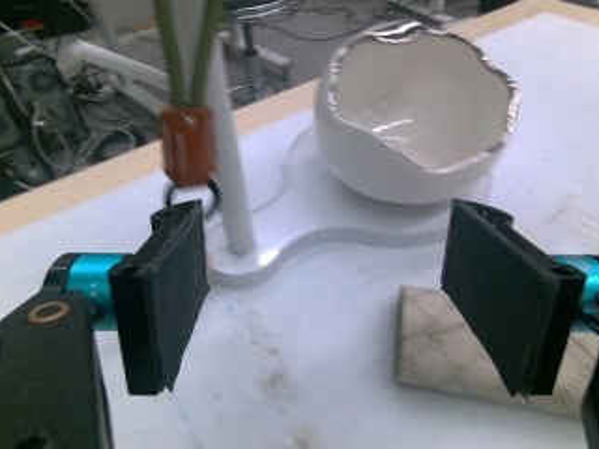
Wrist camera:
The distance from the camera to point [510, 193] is 13.2 in.
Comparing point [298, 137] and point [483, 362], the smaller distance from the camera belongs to point [483, 362].
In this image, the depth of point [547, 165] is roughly 14.1 in.
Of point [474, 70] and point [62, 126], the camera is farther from point [62, 126].
